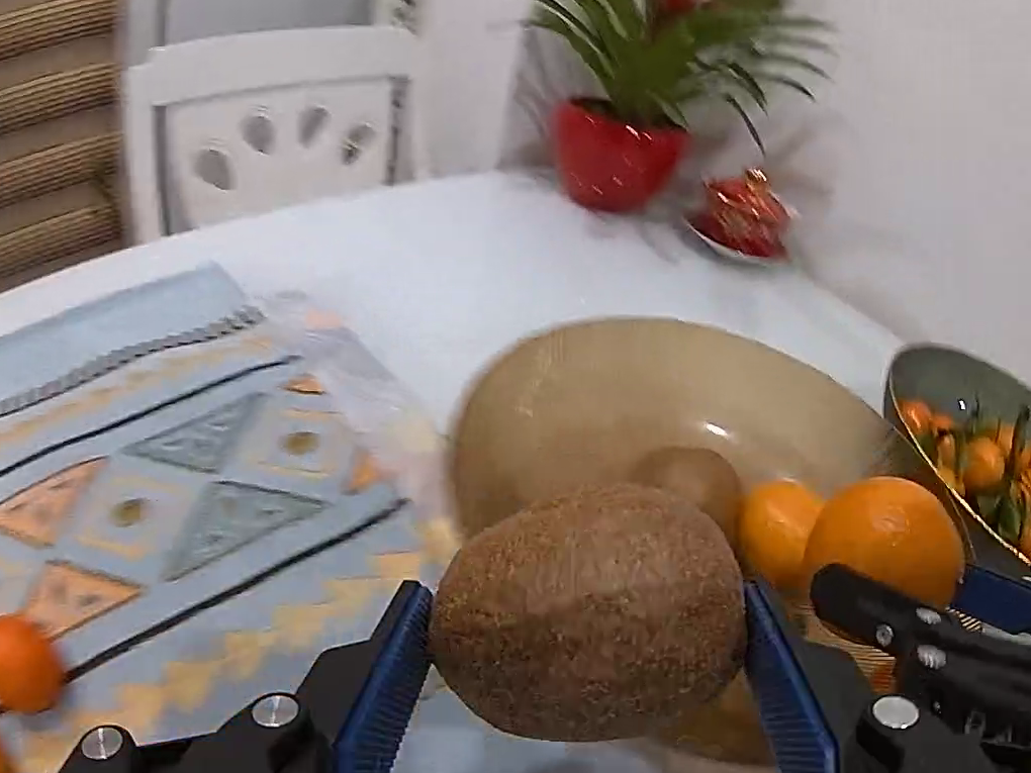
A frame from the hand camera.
Which wording, farther from or closer to, turns 'the potted plant near <668, 40> is ___ the lens than the kiwi near <589, 615>' into a correct statement?
Farther from
Treating the picture as a map oriented with south at the top, which is further south: the potted plant near <668, 40> or the kiwi near <589, 615>?
The potted plant
